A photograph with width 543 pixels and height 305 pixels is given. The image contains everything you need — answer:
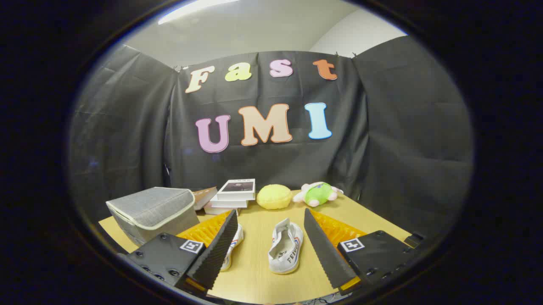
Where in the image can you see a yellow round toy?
(274, 196)

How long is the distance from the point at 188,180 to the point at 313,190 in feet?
3.395

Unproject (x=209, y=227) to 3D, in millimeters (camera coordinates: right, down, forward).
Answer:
(-57, 70, 97)

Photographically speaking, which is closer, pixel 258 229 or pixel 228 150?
pixel 258 229

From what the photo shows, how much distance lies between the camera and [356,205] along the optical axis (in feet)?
1.685

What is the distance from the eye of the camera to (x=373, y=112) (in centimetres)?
81.8

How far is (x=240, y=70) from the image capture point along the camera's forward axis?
983 millimetres

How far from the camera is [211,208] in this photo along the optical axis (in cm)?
54.7

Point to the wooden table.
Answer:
(254,279)

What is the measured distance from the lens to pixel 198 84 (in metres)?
1.008

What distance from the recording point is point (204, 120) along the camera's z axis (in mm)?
1034

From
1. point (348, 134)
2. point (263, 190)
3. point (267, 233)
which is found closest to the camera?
point (267, 233)

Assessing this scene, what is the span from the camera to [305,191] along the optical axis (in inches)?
24.61

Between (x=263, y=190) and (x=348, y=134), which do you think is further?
(x=348, y=134)

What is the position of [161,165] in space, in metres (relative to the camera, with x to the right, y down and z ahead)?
(-1.023, 0.078, 0.944)

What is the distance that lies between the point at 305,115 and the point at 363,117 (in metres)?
0.473

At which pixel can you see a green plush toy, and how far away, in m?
(319, 194), 0.566 m

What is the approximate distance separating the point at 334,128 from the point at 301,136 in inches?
10.63

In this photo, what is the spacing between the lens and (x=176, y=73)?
3.092 feet

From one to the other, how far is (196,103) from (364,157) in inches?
58.94
